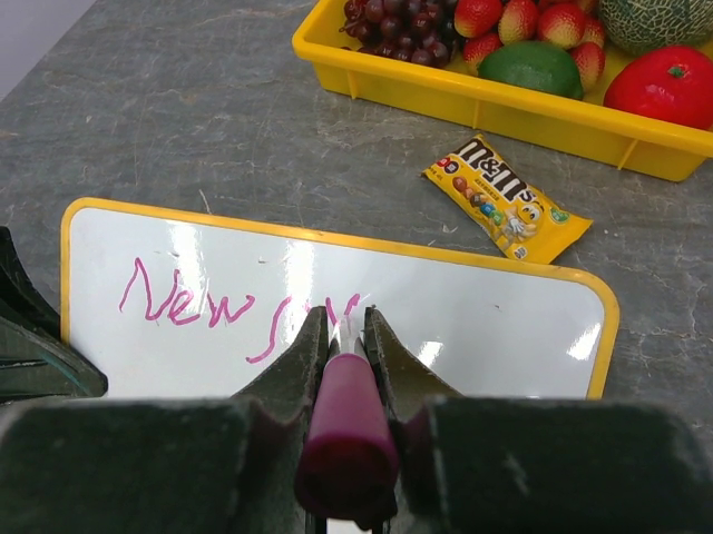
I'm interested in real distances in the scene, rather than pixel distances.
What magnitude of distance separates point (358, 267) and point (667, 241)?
0.873ft

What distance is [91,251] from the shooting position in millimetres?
253

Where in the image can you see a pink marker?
(348,424)

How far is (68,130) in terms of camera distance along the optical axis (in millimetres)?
502

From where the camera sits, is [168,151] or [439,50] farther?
[168,151]

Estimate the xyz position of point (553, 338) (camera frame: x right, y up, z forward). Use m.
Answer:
(0.090, -0.032, 0.197)

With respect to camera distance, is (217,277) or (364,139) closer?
(217,277)

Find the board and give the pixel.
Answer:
[480,323]

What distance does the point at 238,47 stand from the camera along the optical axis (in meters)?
0.52

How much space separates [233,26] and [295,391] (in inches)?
22.38

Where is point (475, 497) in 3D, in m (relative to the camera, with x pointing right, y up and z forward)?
(0.010, -0.019, 0.036)

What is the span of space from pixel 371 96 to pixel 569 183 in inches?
7.93

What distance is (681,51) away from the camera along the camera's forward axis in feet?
1.03

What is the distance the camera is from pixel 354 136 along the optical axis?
1.394ft

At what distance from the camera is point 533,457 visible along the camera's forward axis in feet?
0.12

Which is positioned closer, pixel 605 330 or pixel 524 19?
pixel 605 330

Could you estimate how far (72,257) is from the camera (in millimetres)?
256

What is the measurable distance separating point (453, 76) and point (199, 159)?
0.26 meters

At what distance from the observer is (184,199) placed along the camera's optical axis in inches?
16.82
